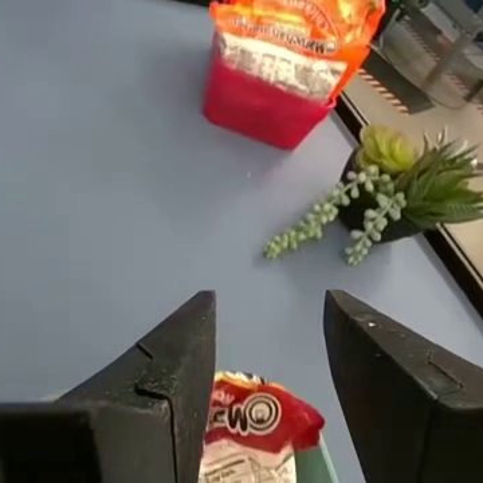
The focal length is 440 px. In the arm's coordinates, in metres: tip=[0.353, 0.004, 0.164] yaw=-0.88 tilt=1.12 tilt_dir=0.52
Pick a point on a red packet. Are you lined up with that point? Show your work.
Red packet: pixel (248, 419)
Where the gripper would land if lowered straight down: (148, 476)
Offset right in the image ~ 0.019 m
Offset up in the image ~ 0.000 m
Image right, in the arm's axes = (cos(yaw), sin(yaw)) = (cos(-0.88), sin(-0.88)) = (0.637, -0.771)
Image up, in the arm's axes = (-sin(yaw), cos(yaw)) = (0.771, 0.637)
Move = offset right * image right + offset up * image up = 0.019 * (0.637, -0.771) + 0.000 * (0.771, 0.637) = (0.012, -0.015) m
New position = tip + move = (0.353, 0.004) + (0.012, -0.015) = (0.365, -0.011) m
Length of the move = sqrt(0.012**2 + (-0.015)**2) = 0.019 m
Lined up (within 0.02 m)? 0.019 < 0.02, so yes
